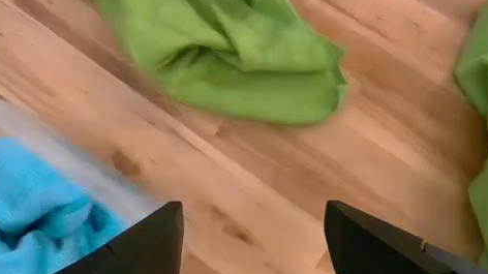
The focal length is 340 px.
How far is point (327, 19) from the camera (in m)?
0.32
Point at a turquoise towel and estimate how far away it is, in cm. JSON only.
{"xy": [20, 223], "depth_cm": 22.0}
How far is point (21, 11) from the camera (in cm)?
37.8
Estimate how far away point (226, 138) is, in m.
0.32
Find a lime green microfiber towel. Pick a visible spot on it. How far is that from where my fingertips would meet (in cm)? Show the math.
Where the fingertips would meet: pixel (260, 214), depth ≈ 10.9 cm
Lime green microfiber towel: pixel (215, 36), depth ≈ 29.9 cm
Forward = object depth - fingertip depth = 29.9 - 10.9 = 19.0 cm
Right of the fingertips ≈ -2.1 cm
Down from the fingertips ≈ -12.6 cm
Straight-line distance = √(forward² + right² + down²) = √(19.0² + (-2.1)² + (-12.6)²) = 22.9 cm
